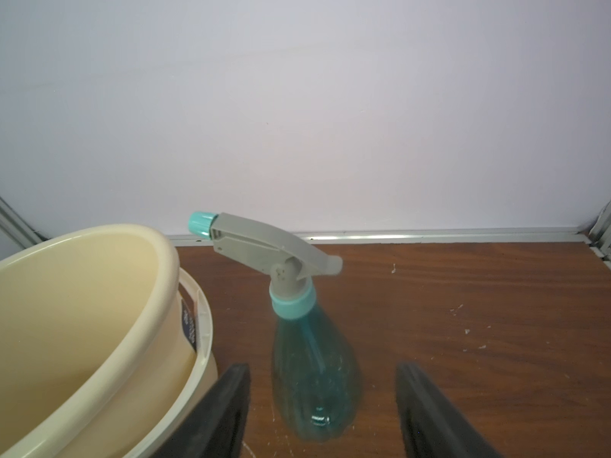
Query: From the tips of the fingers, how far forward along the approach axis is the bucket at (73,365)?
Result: around 0.130 m
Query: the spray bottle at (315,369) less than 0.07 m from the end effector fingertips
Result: no
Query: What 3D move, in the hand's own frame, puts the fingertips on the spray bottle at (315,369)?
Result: 0.002 m to the right, 0.096 m down, 0.074 m forward
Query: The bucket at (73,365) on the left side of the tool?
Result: yes
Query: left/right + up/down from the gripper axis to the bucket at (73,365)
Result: 0.269 m to the left, 0.167 m down
